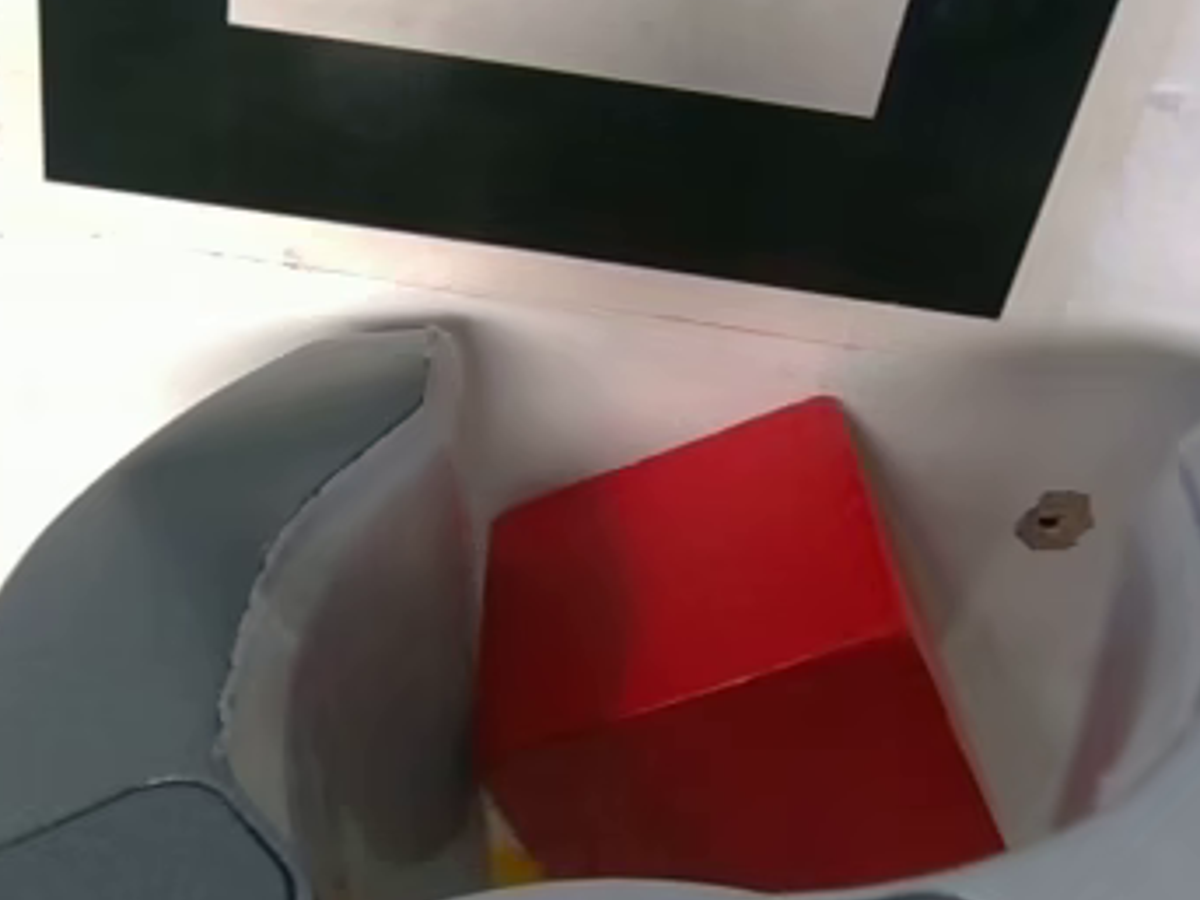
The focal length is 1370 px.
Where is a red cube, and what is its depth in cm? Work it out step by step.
Location: (732, 684)
Endpoints: (482, 775), (913, 620)
Size in pixels = √((913 - 482)² + (775 - 620)²) = 458 px
Real size ≈ 4.0 cm
Distance = focal length · real size / size in pixels = 1370 · 4.0 / 458 = 12.0 cm
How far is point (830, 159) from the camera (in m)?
0.130
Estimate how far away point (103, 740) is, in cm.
8.0
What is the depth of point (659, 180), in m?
0.132
